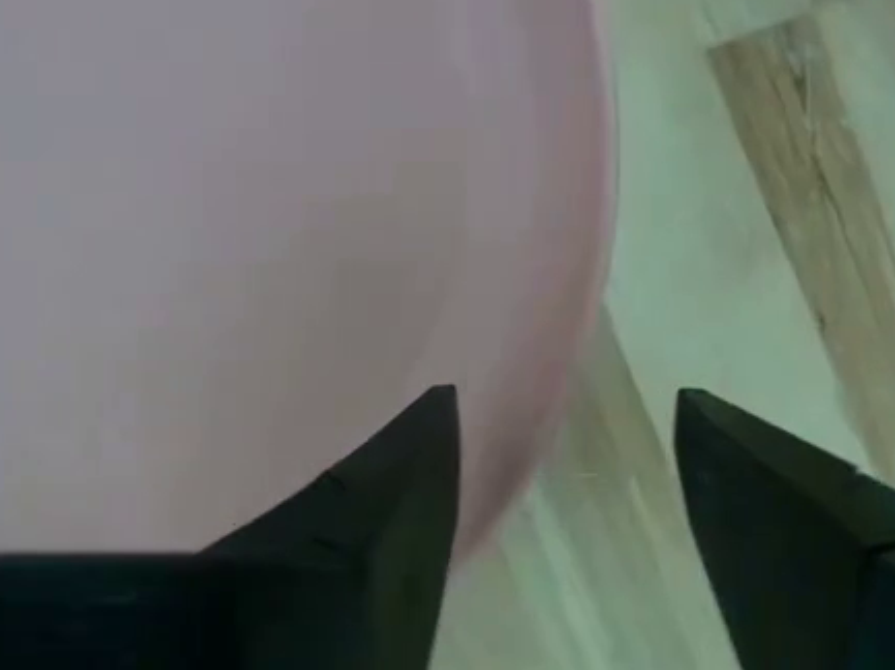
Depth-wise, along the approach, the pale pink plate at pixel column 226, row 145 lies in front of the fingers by 0.05 m.
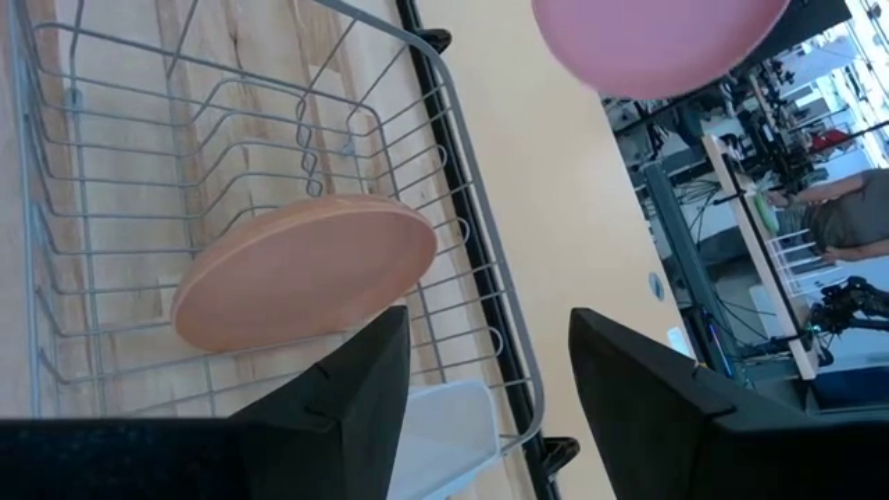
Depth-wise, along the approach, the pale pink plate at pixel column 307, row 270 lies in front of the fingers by 0.19 m.
